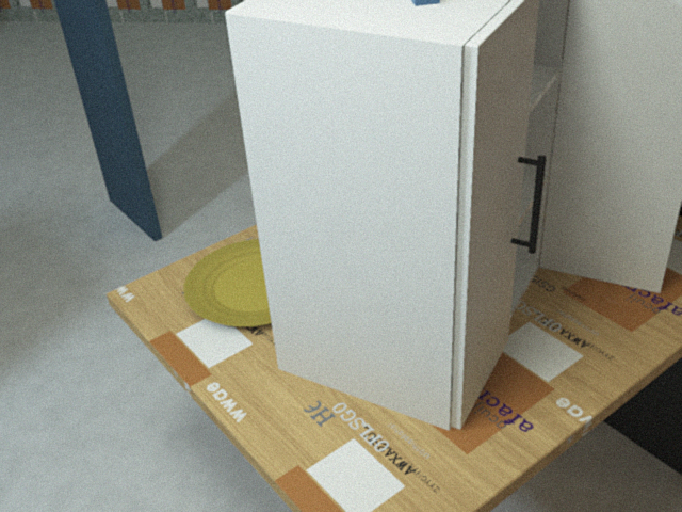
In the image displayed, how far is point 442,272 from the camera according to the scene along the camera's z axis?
940mm

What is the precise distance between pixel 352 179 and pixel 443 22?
0.21m

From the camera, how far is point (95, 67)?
2389 millimetres

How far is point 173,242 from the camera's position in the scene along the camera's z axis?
2638 mm

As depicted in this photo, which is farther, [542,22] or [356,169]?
[542,22]

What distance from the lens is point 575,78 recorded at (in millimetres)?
1158

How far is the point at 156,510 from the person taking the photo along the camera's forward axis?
177.5 cm

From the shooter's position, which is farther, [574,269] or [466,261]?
[574,269]

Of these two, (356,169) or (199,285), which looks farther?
(199,285)

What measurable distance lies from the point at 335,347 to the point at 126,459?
1004mm

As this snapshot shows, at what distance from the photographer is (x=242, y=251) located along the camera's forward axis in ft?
4.78

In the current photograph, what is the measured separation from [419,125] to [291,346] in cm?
45.7

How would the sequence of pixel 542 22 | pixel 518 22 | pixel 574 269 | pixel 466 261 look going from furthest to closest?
pixel 574 269 > pixel 542 22 > pixel 466 261 > pixel 518 22

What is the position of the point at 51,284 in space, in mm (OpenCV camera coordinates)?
(-925, 90, 2491)

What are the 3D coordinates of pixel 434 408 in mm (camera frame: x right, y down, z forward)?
(130, 212, 1086)

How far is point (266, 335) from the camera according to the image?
128.1 cm

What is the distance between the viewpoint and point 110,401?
205.9 centimetres

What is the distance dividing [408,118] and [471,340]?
0.33 meters

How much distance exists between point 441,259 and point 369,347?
0.694 ft

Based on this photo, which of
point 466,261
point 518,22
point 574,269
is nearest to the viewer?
point 518,22

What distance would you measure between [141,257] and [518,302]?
5.244ft

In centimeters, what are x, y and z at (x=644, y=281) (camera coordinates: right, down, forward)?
(50.7, 4.2, 130.3)

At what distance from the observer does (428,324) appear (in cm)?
100.1
